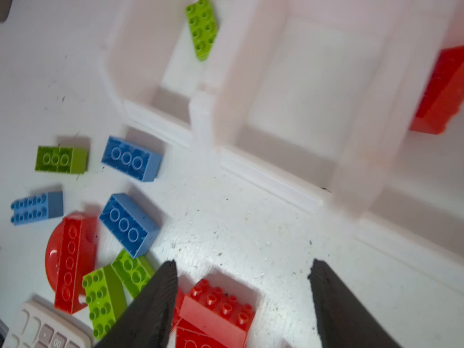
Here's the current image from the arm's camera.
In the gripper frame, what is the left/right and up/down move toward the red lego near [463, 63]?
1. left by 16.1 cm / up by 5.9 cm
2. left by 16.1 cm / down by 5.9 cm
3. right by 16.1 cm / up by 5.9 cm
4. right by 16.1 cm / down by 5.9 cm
3
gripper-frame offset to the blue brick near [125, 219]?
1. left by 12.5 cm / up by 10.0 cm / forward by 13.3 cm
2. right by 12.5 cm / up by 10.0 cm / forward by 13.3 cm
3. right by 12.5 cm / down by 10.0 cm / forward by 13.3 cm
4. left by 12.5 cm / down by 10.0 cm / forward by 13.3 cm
4
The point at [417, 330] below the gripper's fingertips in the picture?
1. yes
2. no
1
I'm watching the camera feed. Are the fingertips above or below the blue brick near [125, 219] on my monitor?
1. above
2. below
2
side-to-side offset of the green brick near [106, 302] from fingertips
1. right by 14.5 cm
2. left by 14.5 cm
2
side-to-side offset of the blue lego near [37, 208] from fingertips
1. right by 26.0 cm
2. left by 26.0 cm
2
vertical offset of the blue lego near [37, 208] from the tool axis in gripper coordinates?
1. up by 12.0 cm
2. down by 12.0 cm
2
